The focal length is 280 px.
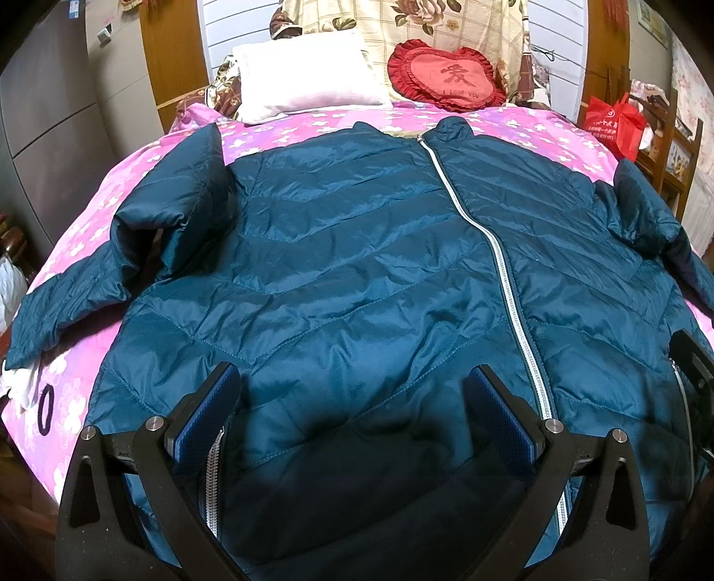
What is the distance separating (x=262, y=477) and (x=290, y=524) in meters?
0.025

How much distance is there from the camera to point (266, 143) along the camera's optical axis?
1.461 feet

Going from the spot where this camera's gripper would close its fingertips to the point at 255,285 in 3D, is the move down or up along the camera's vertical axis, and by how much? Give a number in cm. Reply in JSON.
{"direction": "up", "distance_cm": 3.9}

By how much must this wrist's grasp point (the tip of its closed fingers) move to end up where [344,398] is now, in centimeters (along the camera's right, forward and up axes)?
(-0.4, -1.0, -1.4)

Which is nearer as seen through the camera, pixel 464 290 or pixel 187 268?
pixel 464 290

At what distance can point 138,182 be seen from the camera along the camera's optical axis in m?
0.411

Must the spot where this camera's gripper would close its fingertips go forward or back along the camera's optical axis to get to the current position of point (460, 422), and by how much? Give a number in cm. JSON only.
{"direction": "back", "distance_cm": 2.2}

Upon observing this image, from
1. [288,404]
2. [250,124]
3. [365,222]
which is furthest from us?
[250,124]

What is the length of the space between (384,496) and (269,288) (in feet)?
0.448

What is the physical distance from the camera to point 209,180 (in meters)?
0.177

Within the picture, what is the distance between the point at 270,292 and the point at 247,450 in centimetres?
9.7

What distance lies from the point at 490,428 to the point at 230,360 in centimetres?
12.4

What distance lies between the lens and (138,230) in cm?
15.4

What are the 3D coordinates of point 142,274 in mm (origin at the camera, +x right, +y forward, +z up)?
(-173, 178, 15)

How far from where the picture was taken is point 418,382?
12.6cm

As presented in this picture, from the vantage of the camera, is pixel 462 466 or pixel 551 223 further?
pixel 551 223

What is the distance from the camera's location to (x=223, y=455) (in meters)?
0.102

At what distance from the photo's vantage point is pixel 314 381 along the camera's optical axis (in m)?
0.122

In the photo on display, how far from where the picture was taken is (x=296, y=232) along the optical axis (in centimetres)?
21.9

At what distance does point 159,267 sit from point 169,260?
31 millimetres

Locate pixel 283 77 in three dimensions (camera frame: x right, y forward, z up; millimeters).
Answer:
(-192, 569, 589)

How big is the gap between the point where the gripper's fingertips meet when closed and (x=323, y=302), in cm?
3.7

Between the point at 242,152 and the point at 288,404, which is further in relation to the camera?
the point at 242,152

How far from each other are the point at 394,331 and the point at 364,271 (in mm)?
44

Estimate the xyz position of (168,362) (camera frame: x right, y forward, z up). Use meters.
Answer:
(-0.101, 0.123, -0.038)

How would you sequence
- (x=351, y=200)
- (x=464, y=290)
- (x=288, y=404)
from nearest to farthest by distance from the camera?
(x=288, y=404) < (x=464, y=290) < (x=351, y=200)

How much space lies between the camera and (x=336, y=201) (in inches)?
9.47
